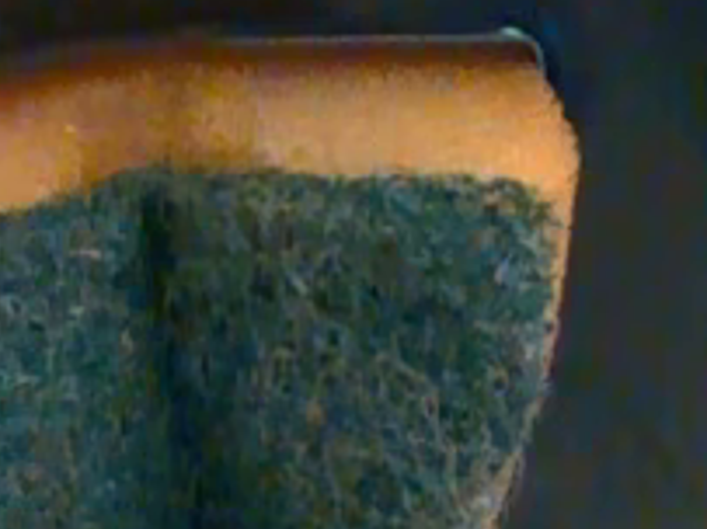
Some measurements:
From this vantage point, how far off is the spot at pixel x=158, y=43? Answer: It's 0.085 m away.
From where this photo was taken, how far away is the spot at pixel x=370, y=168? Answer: Somewhere near 0.067 m.
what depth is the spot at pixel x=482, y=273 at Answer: Somewhere near 0.069 m.
